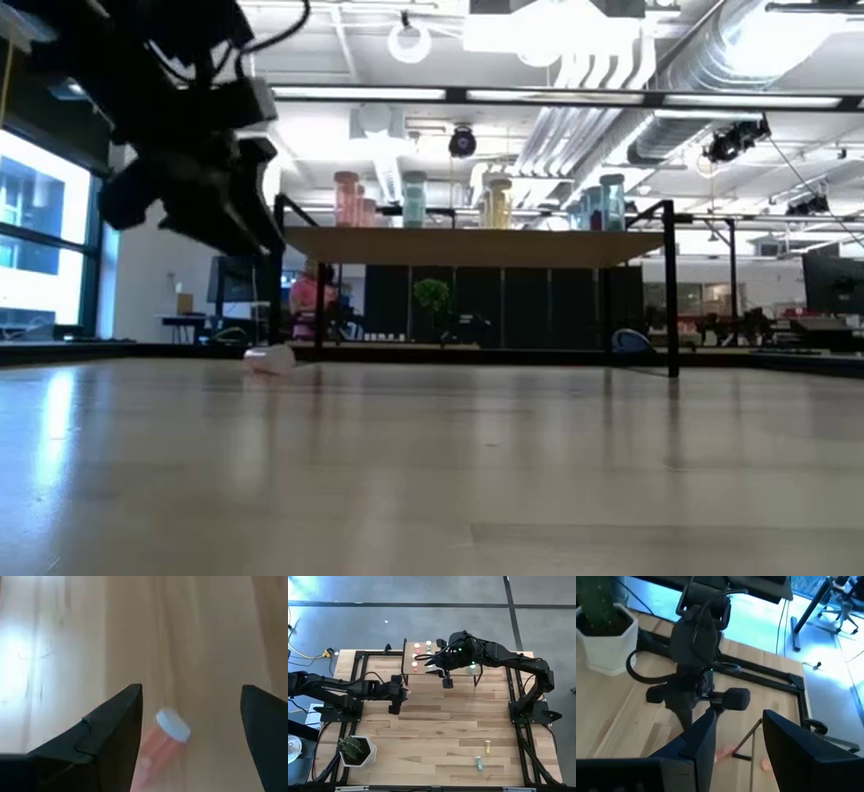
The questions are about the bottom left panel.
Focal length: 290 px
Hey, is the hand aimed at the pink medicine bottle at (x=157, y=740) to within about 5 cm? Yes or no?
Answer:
No
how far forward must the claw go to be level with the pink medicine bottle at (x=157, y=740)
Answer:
The pink medicine bottle at (x=157, y=740) is 0.08 m ahead.
